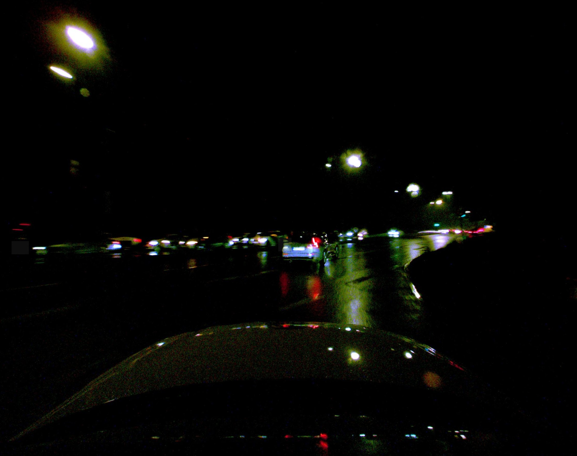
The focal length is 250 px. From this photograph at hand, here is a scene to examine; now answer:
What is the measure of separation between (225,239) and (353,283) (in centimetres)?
1412

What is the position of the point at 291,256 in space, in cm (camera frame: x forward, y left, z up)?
(998, -10, -113)

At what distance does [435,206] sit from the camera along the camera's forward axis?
17.7m

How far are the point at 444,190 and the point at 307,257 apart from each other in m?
13.2

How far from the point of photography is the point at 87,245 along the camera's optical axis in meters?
17.9

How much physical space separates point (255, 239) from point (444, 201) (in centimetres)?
1489

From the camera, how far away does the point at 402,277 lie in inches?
314

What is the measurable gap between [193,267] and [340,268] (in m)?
5.92

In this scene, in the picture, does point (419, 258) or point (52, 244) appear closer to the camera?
point (419, 258)

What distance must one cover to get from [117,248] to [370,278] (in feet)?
65.5

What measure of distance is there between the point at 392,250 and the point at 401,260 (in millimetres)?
5791

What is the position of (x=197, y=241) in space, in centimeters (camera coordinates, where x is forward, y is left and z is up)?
(1762, 652, -93)

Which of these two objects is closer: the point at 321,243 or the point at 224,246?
the point at 321,243

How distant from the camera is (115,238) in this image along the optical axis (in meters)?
19.4

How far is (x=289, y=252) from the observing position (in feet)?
33.2

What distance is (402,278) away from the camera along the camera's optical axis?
25.7 feet

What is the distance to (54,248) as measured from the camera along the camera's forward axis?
54.1ft

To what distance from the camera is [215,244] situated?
18601mm

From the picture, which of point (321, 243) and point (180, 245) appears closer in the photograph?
point (321, 243)

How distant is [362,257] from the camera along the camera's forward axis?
12.9 meters

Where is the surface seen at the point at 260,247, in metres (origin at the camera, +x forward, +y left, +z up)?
(19.39, 2.16, -1.50)
